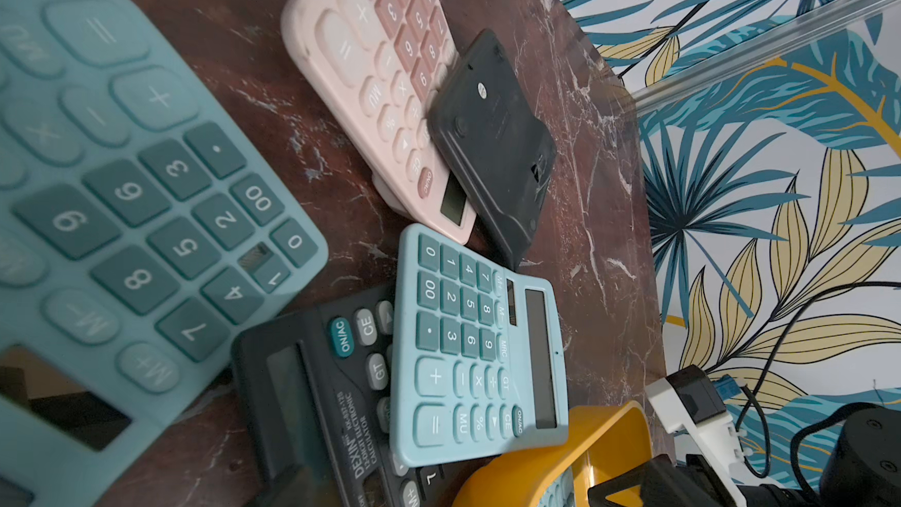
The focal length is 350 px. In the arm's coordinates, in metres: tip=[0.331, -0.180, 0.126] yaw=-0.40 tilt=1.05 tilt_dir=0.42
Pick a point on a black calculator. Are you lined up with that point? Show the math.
Black calculator: pixel (311, 360)
Going straight down, the gripper lands at: (328, 437)
Gap right in the picture: about -0.010 m
Gap up in the picture: about 0.029 m
Picture right, in the arm's axes = (cos(yaw), sin(yaw)) = (cos(-0.40), sin(-0.40)) = (0.921, -0.389)
Picture up, in the arm's axes = (-sin(yaw), cos(yaw)) = (0.389, 0.921)
Move = gap right * picture right + gap up * picture up = -0.010 * (0.921, -0.389) + 0.029 * (0.389, 0.921) = (0.002, 0.031) m
Goal = tip + move = (0.331, -0.180) + (0.002, 0.031) = (0.333, -0.149) m
Length of the move = sqrt(0.002^2 + 0.031^2) = 0.031 m
Lined up (within 0.02 m)? 0.031 >= 0.02, so no
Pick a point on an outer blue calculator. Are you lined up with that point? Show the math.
Outer blue calculator: pixel (153, 242)
Going straight down, the gripper lands at: (328, 437)
Gap right in the picture: about -0.065 m
Gap up in the picture: about 0.066 m
Picture right, in the arm's axes = (cos(yaw), sin(yaw)) = (cos(-0.40), sin(-0.40)) = (0.921, -0.389)
Picture up, in the arm's axes = (-sin(yaw), cos(yaw)) = (0.389, 0.921)
Move = gap right * picture right + gap up * picture up = -0.065 * (0.921, -0.389) + 0.066 * (0.389, 0.921) = (-0.034, 0.086) m
Goal = tip + move = (0.331, -0.180) + (-0.034, 0.086) = (0.297, -0.094) m
Length of the move = sqrt((-0.034)^2 + 0.086^2) = 0.092 m
Lined up (within 0.02 m)? 0.092 >= 0.02, so no
